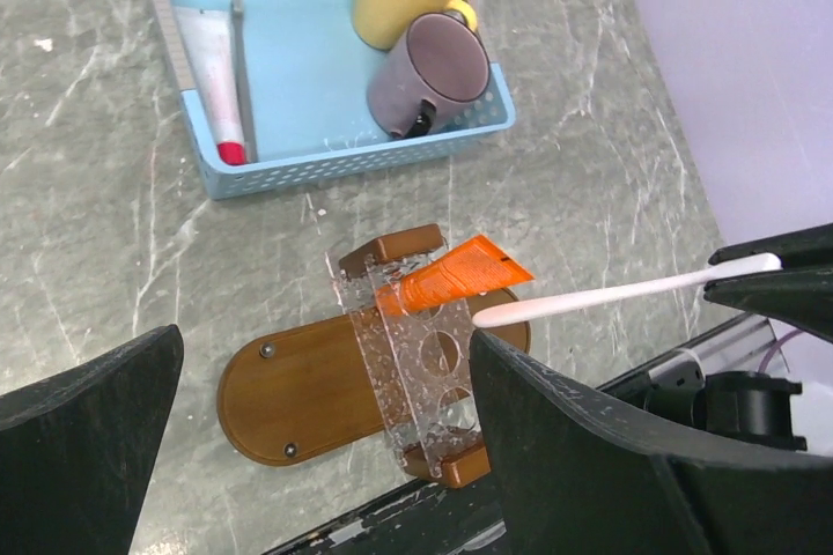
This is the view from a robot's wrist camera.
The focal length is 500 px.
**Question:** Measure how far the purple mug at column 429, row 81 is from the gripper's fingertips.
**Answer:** About 34.8cm.

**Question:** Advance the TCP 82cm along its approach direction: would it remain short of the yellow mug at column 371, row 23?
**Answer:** No.

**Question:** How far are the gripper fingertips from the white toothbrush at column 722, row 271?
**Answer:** About 17.2cm.

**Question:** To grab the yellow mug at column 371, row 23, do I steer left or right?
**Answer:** Right.

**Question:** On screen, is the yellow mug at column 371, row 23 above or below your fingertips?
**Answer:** Above.

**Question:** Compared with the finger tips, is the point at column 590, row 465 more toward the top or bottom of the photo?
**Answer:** Bottom.

